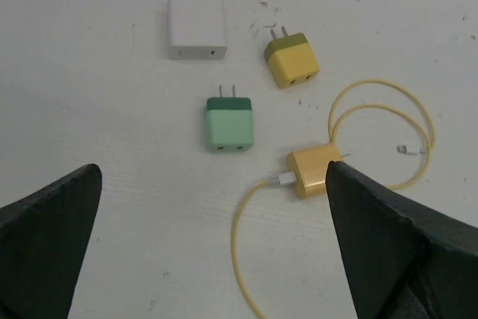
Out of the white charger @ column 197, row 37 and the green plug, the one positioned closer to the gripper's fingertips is the green plug.
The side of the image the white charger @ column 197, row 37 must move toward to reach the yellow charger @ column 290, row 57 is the right.
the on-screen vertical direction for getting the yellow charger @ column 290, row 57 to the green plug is down
